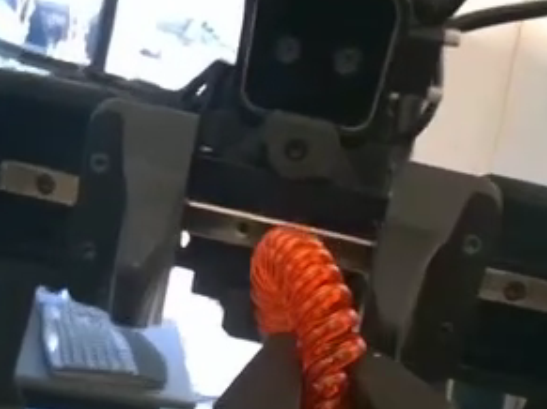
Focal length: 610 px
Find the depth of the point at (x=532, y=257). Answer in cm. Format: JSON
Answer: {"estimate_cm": 18.0}
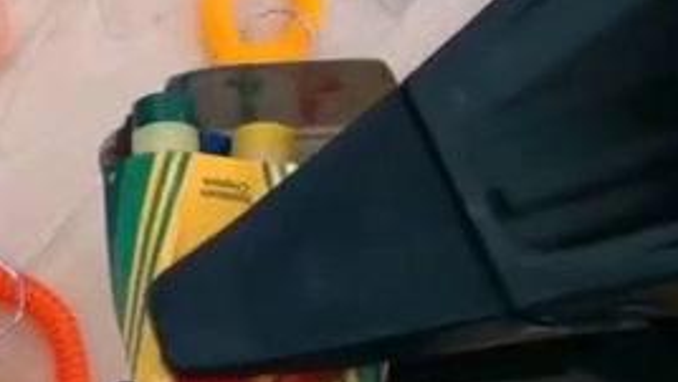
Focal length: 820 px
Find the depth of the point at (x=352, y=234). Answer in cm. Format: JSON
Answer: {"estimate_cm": 9.2}
